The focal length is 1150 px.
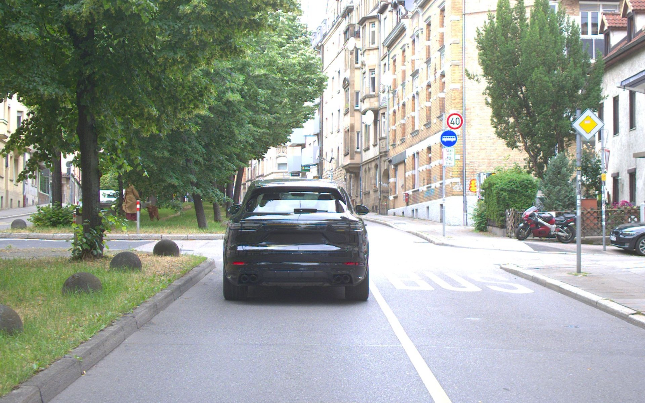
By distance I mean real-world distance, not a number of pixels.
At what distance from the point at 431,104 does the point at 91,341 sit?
52.2 m

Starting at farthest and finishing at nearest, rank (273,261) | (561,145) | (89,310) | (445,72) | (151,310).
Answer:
(445,72)
(561,145)
(273,261)
(151,310)
(89,310)

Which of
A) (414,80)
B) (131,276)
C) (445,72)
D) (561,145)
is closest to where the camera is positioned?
(131,276)

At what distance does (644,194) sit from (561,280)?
83.8 feet

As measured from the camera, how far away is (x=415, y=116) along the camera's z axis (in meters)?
68.1

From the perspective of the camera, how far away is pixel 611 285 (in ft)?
60.0

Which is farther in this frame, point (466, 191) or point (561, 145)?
point (466, 191)

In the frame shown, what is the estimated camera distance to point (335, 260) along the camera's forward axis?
14374 millimetres

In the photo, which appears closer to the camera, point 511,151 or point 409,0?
point 511,151

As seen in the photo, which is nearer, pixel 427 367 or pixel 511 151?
pixel 427 367

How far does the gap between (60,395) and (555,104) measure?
34.9m

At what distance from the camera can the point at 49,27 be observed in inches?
733

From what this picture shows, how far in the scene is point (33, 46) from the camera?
1835 centimetres

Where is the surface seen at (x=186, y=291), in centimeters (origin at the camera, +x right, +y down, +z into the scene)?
(-185, 129, 1597)

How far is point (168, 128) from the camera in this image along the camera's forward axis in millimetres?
21395

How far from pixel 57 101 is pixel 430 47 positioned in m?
46.9

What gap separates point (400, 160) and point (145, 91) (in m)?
53.8

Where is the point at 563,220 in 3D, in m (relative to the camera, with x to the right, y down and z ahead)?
(7.80, 0.72, 36.98)

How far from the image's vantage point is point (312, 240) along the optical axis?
47.5 ft

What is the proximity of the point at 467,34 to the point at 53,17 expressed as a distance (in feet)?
119

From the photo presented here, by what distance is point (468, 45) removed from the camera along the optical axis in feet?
175

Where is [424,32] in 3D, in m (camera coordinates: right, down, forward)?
(5.78, -9.12, 64.00)

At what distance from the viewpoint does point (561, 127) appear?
4099cm
